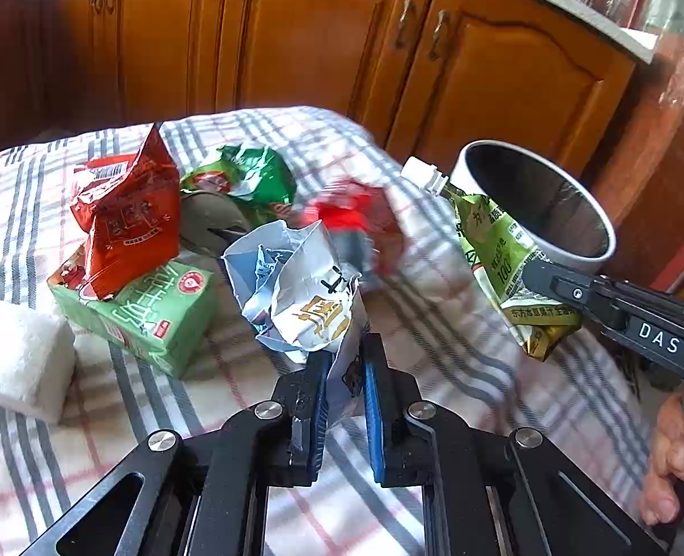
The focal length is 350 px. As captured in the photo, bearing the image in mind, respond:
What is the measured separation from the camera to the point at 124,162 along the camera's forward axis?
0.521 feet

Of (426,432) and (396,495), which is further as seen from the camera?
(396,495)

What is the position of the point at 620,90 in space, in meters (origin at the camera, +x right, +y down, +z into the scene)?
(0.572, -0.370, 0.465)

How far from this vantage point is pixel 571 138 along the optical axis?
1.913ft

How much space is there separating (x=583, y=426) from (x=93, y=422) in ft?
0.876

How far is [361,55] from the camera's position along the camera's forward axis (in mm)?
605

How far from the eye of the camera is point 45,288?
0.508 ft

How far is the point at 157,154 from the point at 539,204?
436 mm

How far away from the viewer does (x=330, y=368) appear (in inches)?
3.91

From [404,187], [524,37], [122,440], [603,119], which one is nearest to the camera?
[122,440]

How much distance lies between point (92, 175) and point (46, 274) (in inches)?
2.85

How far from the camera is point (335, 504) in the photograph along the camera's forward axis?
0.417 feet

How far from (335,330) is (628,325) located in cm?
11.6

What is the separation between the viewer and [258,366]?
0.542ft

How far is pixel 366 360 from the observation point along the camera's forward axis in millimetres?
100

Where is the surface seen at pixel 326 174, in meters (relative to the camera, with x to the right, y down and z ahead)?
(-0.013, -0.085, 0.280)

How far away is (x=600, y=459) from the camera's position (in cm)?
15.1

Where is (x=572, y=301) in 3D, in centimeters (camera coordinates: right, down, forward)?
(11.4, 1.4, 14.7)

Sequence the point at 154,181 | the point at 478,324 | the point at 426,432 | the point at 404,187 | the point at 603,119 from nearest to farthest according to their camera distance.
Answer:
the point at 426,432 < the point at 154,181 < the point at 478,324 < the point at 404,187 < the point at 603,119

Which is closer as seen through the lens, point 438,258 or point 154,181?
point 154,181

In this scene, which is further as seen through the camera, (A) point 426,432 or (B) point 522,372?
(B) point 522,372

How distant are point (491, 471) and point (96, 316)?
0.536 feet

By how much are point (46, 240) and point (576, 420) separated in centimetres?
36.3
